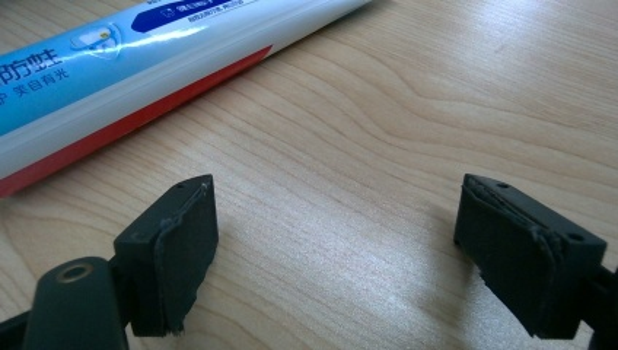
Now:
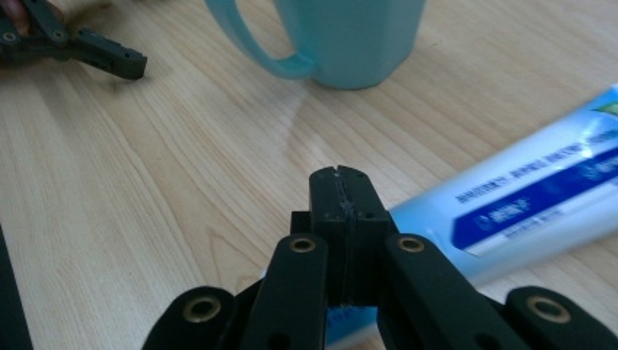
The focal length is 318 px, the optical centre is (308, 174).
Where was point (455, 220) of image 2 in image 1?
[140, 14]
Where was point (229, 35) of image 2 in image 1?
out of view
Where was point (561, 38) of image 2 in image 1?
out of view
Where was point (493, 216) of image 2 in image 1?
[179, 8]
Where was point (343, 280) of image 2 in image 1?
out of view
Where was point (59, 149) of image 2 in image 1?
out of view
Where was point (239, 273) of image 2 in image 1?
out of view
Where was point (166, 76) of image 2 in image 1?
out of view
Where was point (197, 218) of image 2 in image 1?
out of view
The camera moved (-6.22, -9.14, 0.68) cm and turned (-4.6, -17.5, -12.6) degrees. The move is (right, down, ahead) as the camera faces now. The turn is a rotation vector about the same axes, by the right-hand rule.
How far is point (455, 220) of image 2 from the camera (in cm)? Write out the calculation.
In image 1: (140, 14)
Lens distortion: small
Without the rotation = (140, 14) rotated by (4.6, 17.5, 12.6) degrees = (283, -25)
Shift in y = -25 - 220 = -245 px
Pixels from centre = -25 - 174 = -199 px
Depth = (focal length · move down - pixels from centre · move ahead) / shift = (318 · (-9.14) - (-199) · 0.68) / (-245) = (-2906.52 - (-135.32)) / (-245) = -2771.2 / (-245) = 11.3 cm
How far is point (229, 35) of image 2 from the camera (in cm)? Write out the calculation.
In image 1: out of view, so can't triangulate
Estimated depth ≈ 13.2 cm
